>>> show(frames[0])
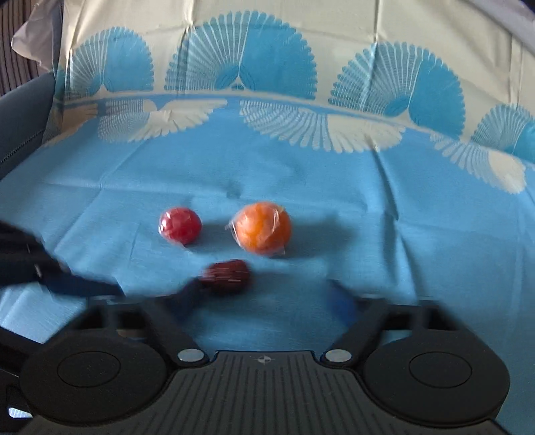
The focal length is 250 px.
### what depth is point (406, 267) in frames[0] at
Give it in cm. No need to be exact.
17 cm

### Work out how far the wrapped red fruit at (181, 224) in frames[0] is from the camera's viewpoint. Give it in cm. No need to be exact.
18 cm

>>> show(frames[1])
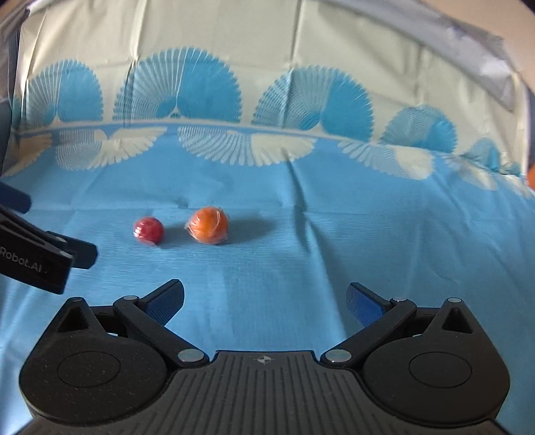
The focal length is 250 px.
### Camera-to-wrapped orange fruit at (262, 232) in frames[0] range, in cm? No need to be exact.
16 cm

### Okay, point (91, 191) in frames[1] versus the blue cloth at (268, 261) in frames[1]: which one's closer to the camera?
the blue cloth at (268, 261) in frames[1]

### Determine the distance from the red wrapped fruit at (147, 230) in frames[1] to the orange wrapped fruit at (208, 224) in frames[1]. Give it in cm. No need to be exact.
7 cm

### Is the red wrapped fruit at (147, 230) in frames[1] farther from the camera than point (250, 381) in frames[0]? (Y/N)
Y

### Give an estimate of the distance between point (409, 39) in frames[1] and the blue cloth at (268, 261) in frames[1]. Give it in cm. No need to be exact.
61 cm

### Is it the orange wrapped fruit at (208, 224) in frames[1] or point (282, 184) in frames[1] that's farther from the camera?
point (282, 184) in frames[1]

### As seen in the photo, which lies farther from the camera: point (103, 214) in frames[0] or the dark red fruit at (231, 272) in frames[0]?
point (103, 214) in frames[0]

